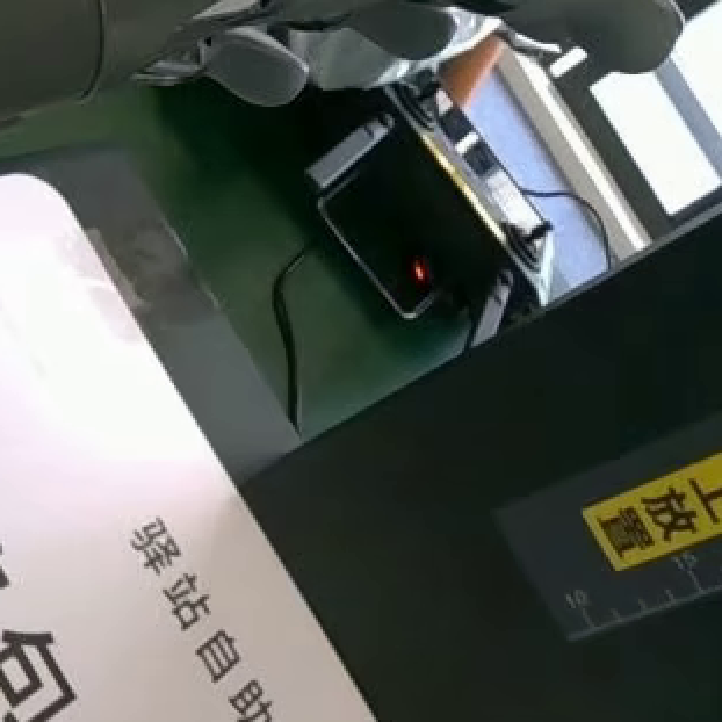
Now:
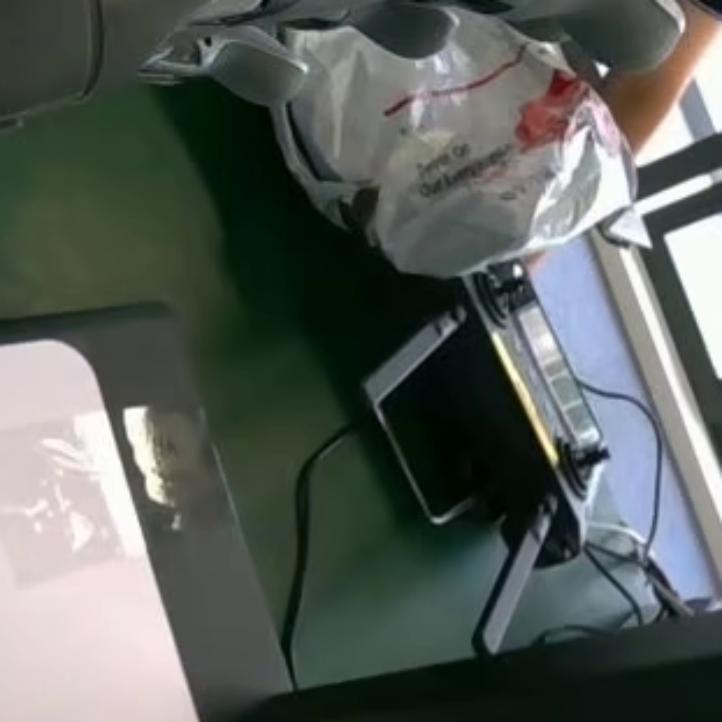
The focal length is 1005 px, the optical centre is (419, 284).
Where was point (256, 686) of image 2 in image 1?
[273, 449]
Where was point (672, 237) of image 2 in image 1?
[598, 89]
